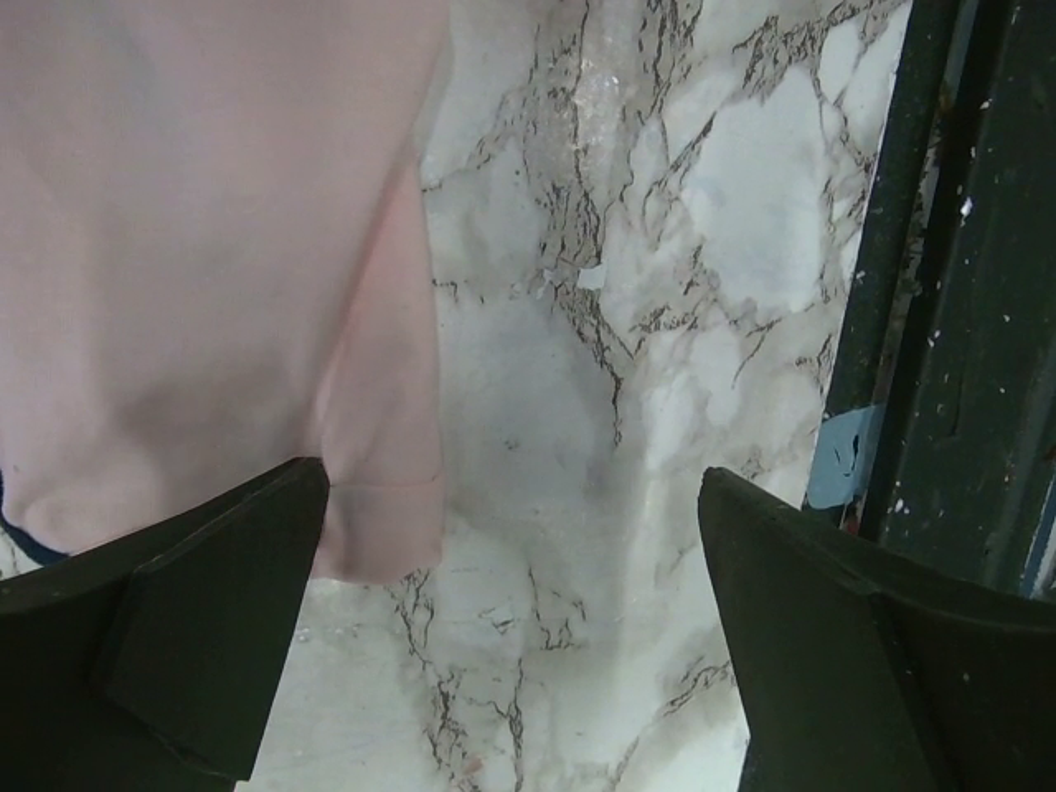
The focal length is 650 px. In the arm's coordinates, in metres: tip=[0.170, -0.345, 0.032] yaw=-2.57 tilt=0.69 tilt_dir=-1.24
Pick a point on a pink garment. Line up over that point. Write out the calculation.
Pink garment: at (218, 317)
Where the gripper would land: (494, 463)
Gap right in the picture ~ -0.058 m
Gap up in the picture ~ 0.040 m
Picture right, in the arm's axes = (cos(yaw), sin(yaw)) = (cos(-2.57), sin(-2.57)) = (-0.841, -0.541)
Picture up, in the arm's axes = (-sin(yaw), cos(yaw)) = (0.541, -0.841)
Move = gap right * picture right + gap up * picture up = -0.058 * (-0.841, -0.541) + 0.040 * (0.541, -0.841) = (0.070, -0.002) m
Goal = tip + move = (0.170, -0.345) + (0.070, -0.002) = (0.240, -0.347) m
Length of the move = sqrt(0.070**2 + (-0.002)**2) = 0.070 m
Lined up before moving (within 0.02 m)? 0.070 >= 0.02, so no
